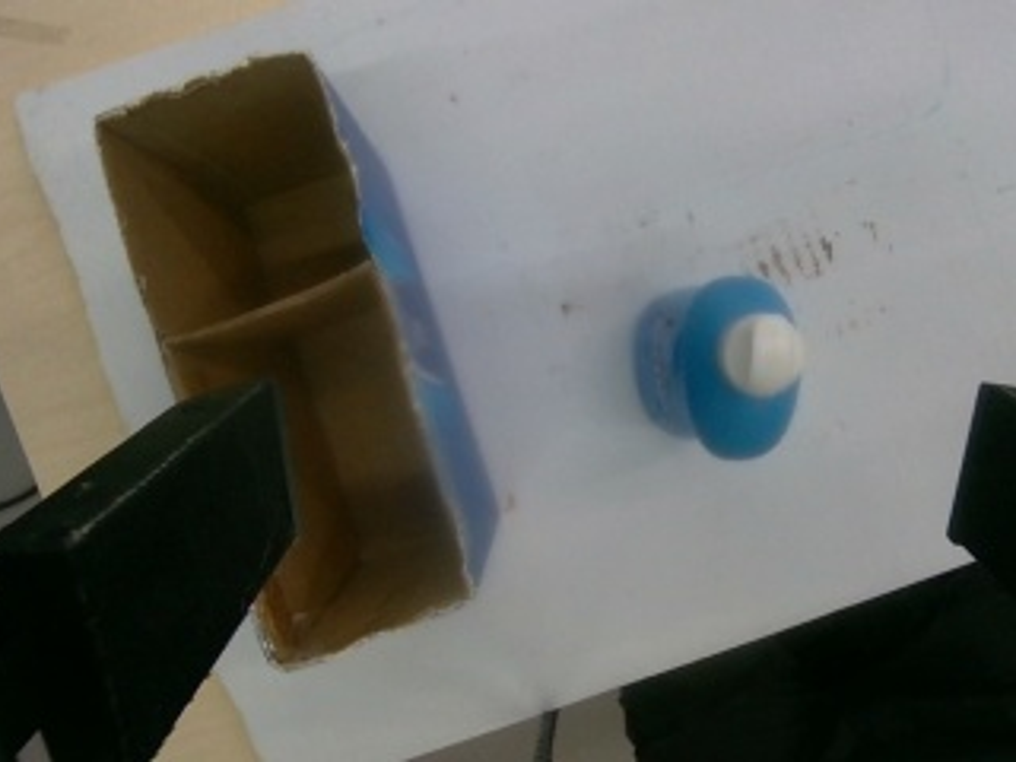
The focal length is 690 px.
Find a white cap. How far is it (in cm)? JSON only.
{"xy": [760, 341], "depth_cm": 26.7}
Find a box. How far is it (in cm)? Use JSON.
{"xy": [265, 233], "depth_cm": 45.0}
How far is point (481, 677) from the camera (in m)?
0.470
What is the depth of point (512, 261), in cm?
45.8
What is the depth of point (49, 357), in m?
0.470
